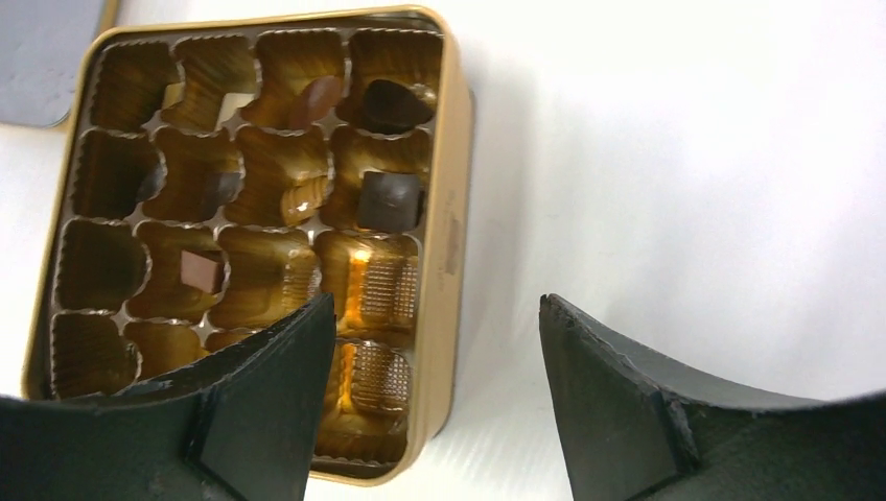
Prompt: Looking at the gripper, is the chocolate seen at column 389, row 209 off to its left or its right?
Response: left

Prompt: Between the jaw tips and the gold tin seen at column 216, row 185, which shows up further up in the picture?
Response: the gold tin seen at column 216, row 185

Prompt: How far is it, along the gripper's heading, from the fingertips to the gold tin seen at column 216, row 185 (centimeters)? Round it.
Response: 8 cm

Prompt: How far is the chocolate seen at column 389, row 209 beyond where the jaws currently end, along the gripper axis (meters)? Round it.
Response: 0.05 m

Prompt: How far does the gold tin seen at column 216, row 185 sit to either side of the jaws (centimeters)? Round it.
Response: left by 10 cm

